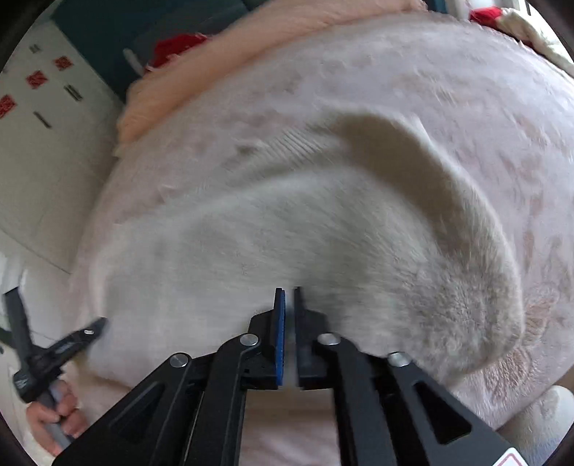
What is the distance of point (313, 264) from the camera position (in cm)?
13.7

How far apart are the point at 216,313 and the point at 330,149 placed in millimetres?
170

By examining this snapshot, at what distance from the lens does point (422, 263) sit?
0.356 ft

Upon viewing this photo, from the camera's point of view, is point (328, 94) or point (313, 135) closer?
point (313, 135)

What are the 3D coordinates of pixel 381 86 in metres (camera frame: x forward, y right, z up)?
(0.249, 0.133, 0.209)

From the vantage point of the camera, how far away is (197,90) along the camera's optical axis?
28.15 inches

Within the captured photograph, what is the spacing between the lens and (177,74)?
26.34 inches

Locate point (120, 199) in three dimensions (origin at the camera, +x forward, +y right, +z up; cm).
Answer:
(45.0, -41.7, 8.8)

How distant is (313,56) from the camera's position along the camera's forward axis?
1.403ft

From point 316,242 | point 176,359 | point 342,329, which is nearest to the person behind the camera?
point 176,359

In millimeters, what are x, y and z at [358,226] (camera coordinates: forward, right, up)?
(138, 45, 5)

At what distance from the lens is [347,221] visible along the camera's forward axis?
143mm

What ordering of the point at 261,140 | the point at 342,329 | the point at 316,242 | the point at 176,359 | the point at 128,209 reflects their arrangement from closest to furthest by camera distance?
the point at 176,359 < the point at 342,329 < the point at 316,242 < the point at 261,140 < the point at 128,209

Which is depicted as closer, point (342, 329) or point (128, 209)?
point (342, 329)

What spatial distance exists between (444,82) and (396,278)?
12.23 inches

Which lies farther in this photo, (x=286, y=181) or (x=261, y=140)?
(x=261, y=140)

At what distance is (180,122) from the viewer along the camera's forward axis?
1.807 ft

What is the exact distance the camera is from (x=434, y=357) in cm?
8.5

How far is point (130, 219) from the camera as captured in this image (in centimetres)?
33.1

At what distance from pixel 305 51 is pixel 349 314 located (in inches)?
26.31

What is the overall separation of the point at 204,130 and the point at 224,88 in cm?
26.0

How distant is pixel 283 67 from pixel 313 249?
0.526 metres

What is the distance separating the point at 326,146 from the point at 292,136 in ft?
0.156
